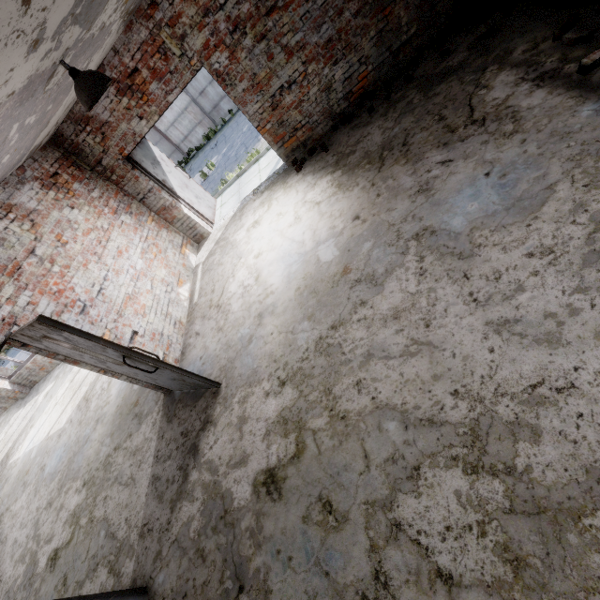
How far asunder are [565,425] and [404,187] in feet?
9.60

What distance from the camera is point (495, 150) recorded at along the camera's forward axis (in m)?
3.18

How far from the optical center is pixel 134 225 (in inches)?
235

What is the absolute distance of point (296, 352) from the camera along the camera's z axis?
11.7ft

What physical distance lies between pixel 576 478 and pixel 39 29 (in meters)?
4.49

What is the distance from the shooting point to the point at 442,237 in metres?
3.06

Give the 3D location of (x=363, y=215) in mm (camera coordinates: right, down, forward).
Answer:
(847, -1136, 4016)

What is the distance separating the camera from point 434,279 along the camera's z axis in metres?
2.89

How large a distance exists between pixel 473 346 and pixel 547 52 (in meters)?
3.61

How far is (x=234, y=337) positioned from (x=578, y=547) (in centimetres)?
388

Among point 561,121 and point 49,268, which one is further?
point 49,268

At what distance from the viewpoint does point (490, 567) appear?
1752mm

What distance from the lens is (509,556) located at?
1729mm

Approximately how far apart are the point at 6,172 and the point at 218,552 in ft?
18.0

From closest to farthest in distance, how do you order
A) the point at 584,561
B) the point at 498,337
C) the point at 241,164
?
the point at 584,561 < the point at 498,337 < the point at 241,164

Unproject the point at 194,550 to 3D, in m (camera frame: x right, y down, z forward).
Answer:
(-1.09, 2.59, 3.10)

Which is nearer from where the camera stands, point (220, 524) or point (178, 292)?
point (220, 524)

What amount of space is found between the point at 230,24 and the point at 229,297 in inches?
166

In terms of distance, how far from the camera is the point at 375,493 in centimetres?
231

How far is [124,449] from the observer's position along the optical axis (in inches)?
193

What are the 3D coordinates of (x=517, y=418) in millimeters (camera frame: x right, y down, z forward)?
(1455, 791, 2002)

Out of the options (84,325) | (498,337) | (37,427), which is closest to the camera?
(498,337)
